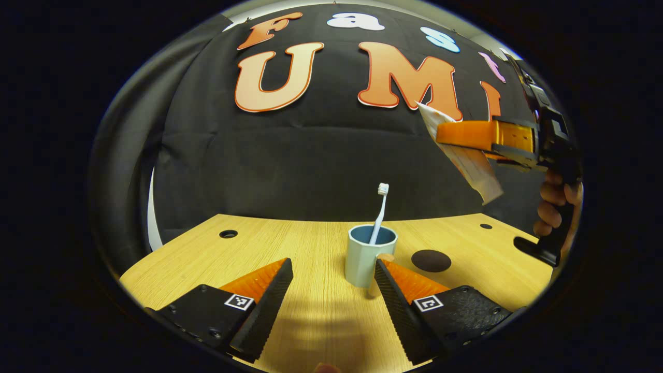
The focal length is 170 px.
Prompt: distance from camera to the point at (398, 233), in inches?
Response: The point at (398, 233) sits about 17.7 inches away.

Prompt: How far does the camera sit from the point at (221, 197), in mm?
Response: Depth: 526 millimetres.

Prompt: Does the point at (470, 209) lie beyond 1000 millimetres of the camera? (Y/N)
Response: N

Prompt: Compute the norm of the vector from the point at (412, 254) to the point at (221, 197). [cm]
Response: Roughly 65.6 centimetres.

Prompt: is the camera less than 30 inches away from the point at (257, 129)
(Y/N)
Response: Y

